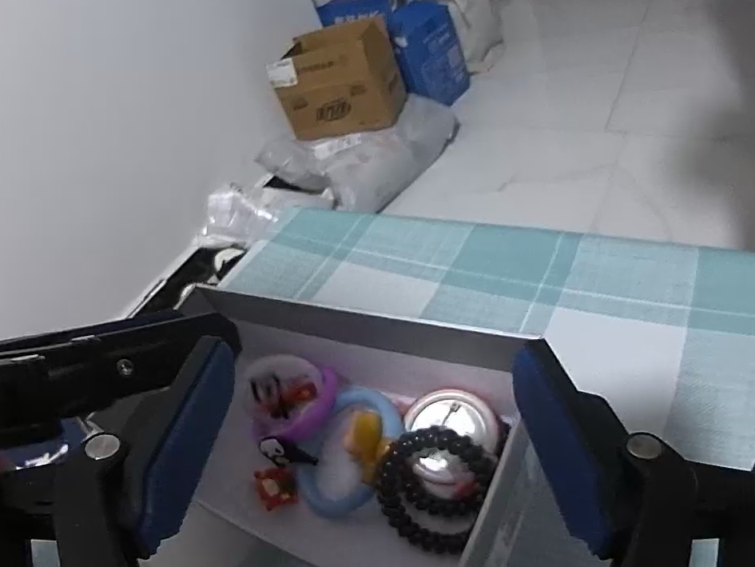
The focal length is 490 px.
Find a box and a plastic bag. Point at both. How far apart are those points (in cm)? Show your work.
Box: at (337, 84), depth ≈ 107.5 cm
Plastic bag: at (368, 170), depth ≈ 104.7 cm
Offset across the image ≈ 21.0 cm
Depth offset = 107.5 - 104.7 = 2.8 cm
Total distance = sqrt(offset across the image^2 + depth offset^2) = sqrt(21.0^2 + 2.8^2) = 21.2 cm
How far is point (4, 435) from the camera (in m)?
0.076
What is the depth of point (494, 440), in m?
0.178
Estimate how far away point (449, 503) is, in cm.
16.8
